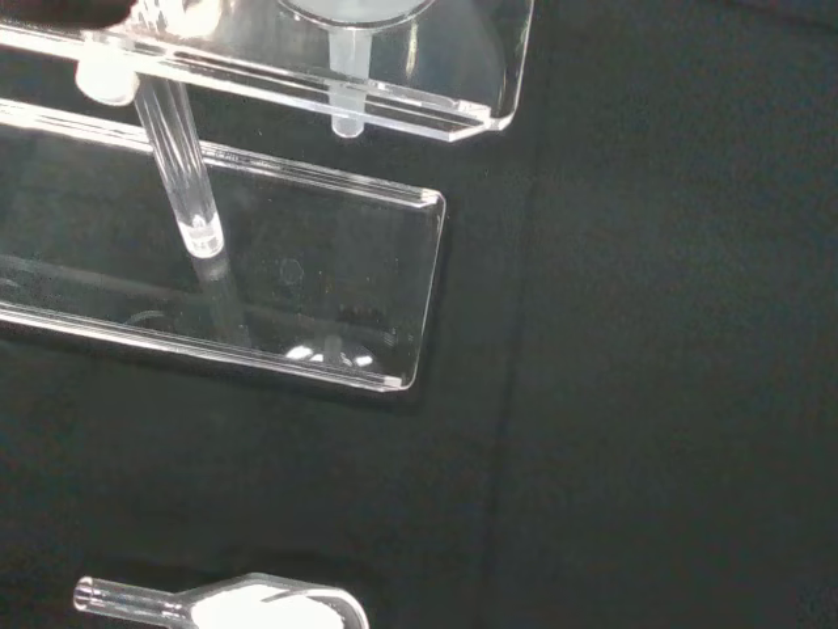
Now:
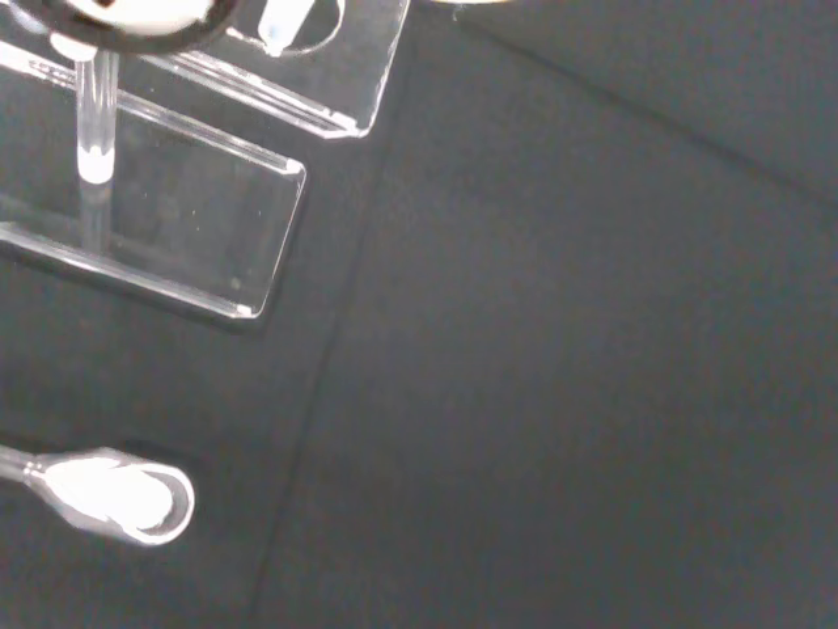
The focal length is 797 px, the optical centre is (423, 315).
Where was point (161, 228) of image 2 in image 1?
[288, 297]
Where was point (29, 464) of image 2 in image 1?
[168, 605]
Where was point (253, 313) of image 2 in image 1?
[404, 384]
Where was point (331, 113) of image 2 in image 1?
[457, 104]
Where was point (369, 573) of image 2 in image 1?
out of view
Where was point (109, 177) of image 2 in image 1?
[220, 248]
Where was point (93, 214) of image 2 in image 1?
[213, 294]
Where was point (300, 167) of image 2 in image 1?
[437, 195]
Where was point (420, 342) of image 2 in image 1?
[619, 384]
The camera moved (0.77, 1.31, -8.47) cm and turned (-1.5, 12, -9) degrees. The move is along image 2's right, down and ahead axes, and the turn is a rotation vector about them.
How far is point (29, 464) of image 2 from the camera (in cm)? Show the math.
Match in image 1: (168, 605)
Lens distortion: small
With the camera's turn undone = (168, 605) rotated by (1.5, -12, 9) degrees = (-75, 549)
Parallax in x = -75 - 29 = -104 px
Pixels from centre = -75 - 423 = -498 px
Depth = (focal length × move right - pixels from centre × move ahead) / parallax = (797 × 0.77 - (-498) × (-8.47)) / (-104) = (613.69 - 4218.06) / (-104) = -3604.37 / (-104) = 34.7 cm
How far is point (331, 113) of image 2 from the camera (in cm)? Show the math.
Match in image 1: (457, 104)
Lens distortion: small
With the camera's turn undone = (457, 104) rotated by (1.5, -12, 9) degrees = (324, 74)
Parallax in y = 74 - 113 = -39 px
Pixels from centre = 74 - 315 = -241 px
Depth = (focal length × move down - pixels from centre × move ahead) / parallax = (797 × 1.31 - (-241) × (-8.47)) / (-39) = (1044.07 - 2041.27) / (-39) = -997.2 / (-39) = 25.6 cm
